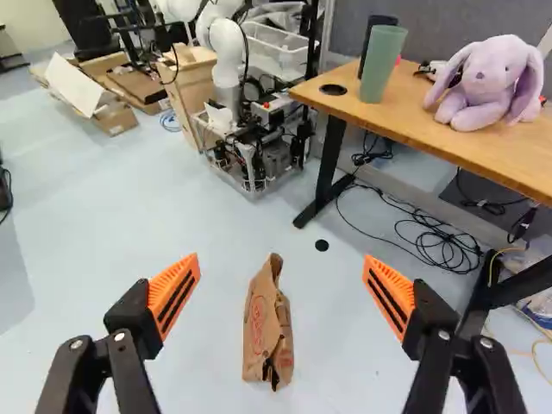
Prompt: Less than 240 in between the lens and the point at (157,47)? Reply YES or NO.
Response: YES

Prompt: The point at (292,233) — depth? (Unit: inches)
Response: 45.1 in

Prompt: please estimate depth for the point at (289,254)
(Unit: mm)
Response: 1065 mm

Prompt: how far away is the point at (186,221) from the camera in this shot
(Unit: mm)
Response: 1194 mm

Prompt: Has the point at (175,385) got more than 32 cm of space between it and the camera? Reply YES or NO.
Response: YES

